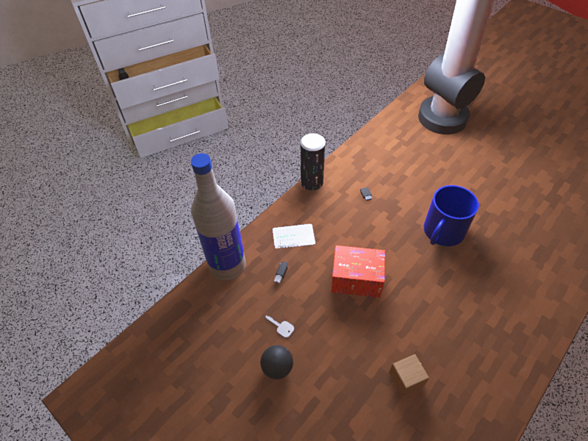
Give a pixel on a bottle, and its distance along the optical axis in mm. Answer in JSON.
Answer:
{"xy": [216, 223], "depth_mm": 759}

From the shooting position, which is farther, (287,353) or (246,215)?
(246,215)

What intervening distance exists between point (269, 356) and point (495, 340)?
16.27 inches

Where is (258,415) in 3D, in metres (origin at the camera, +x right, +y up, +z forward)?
(-0.059, -0.324, 0.747)

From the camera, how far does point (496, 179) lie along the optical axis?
41.69 inches

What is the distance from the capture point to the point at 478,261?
922mm

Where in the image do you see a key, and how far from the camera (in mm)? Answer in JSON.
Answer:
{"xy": [282, 327], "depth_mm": 838}

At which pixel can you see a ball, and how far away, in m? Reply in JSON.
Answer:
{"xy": [276, 361], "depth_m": 0.746}

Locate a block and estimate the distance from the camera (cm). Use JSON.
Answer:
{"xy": [409, 375], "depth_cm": 73.9}

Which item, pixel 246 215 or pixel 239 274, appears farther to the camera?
pixel 246 215

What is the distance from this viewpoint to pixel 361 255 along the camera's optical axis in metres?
0.865

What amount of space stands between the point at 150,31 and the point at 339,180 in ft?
4.931

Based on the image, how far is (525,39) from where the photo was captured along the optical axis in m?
1.422

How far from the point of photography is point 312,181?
101.8 cm

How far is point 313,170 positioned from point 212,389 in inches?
19.35

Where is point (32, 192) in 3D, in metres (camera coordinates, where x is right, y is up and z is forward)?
(-1.353, 0.147, 2.329)

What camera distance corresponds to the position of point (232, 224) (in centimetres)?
78.9

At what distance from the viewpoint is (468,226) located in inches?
35.64

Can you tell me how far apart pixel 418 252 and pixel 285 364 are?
375 mm

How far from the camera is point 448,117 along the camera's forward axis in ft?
3.746

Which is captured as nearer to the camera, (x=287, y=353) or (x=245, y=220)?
(x=287, y=353)
